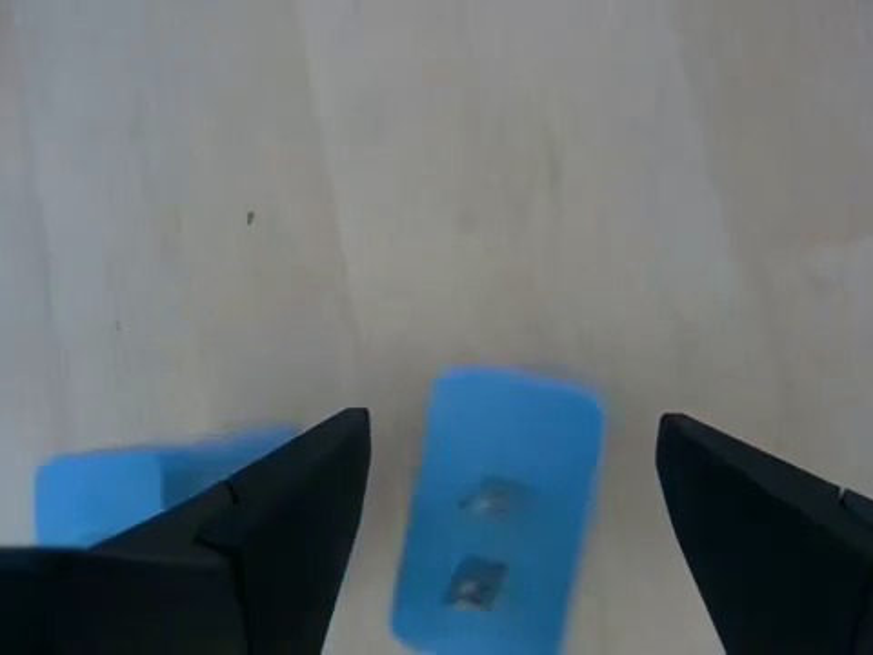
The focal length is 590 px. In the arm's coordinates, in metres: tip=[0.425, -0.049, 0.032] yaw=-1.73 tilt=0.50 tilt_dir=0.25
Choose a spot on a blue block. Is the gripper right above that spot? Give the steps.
Blue block: at (510, 470)
Going straight down, the gripper lands at: (510, 436)
Offset right in the picture ≈ 0.003 m
Offset up in the picture ≈ -0.004 m
Picture right, in the arm's axes = (cos(yaw), sin(yaw)) = (cos(-1.73), sin(-1.73)) = (-0.159, -0.987)
Picture up, in the arm's axes = (-sin(yaw), cos(yaw)) = (0.987, -0.159)
Move = offset right × picture right + offset up × picture up = 0.003 × (-0.159, -0.987) + (-0.004) × (0.987, -0.159) = (-0.004, -0.002) m
Target = tip + move = (0.425, -0.049) + (-0.004, -0.002) = (0.421, -0.051) m
Distance to move = √((-0.004)² + (-0.002)²) = 0.004 m
Lined up (within 0.02 m)? 0.004 < 0.02, so yes
